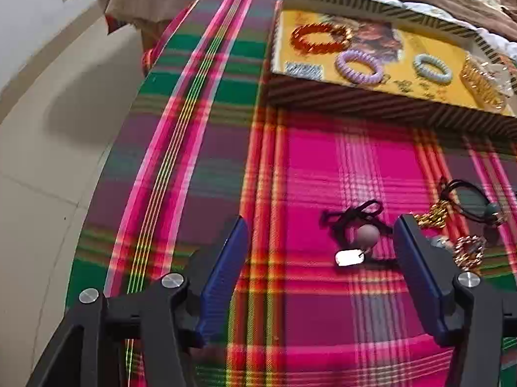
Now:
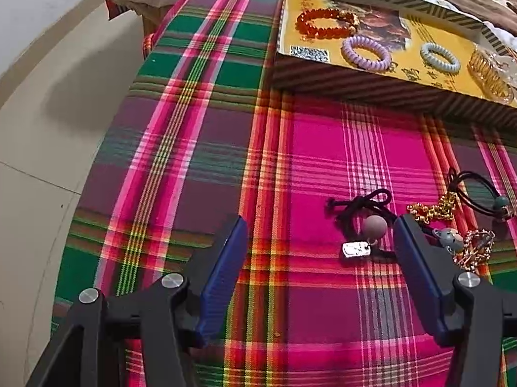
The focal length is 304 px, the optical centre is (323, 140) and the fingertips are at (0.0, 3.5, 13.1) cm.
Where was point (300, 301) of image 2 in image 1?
[297, 307]
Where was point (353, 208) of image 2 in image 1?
[346, 218]
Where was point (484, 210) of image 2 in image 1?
[475, 218]
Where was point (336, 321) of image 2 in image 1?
[331, 325]
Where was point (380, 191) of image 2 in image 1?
[373, 202]
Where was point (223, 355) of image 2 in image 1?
[225, 358]
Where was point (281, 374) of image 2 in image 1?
[280, 375]
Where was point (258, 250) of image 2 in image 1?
[257, 259]
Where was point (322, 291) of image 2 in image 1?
[318, 297]
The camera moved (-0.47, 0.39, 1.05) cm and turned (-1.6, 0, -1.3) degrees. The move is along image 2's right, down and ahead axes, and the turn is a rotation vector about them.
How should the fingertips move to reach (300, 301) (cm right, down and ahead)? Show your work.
Match in image 1: (297, 307)
Lens distortion: too large to triangulate
Depth ~ 14.4 cm
Right of the camera ~ -1.2 cm
Down from the camera ~ 8.5 cm
Offset = (right, down, depth) - fingertips = (-1.2, 8.5, 14.4) - (0.0, 3.5, 13.1) = (-1.2, 5.0, 1.3) cm
Between the fingers? no
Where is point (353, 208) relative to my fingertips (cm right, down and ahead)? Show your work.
Match in image 1: (346, 218)
Lens distortion: small
With the camera's turn undone = (346, 218) rotated by (1.6, 0, 1.3) degrees = (344, 210)
Shift in x = 344 - 353 = -9 px, too small to triangulate
Depth ~ 18.6 cm
Right of the camera = (x - centre x) * depth / focal length = (353 - 323) * 18.6 / 304 = 1.8 cm
Down from the camera = (y - centre y) * depth / focal length = (208 - 140) * 18.6 / 304 = 4.2 cm
Offset = (right, down, depth) - fingertips = (1.8, 4.2, 18.6) - (0.0, 3.5, 13.1) = (1.8, 0.7, 5.5) cm
Between the fingers? no
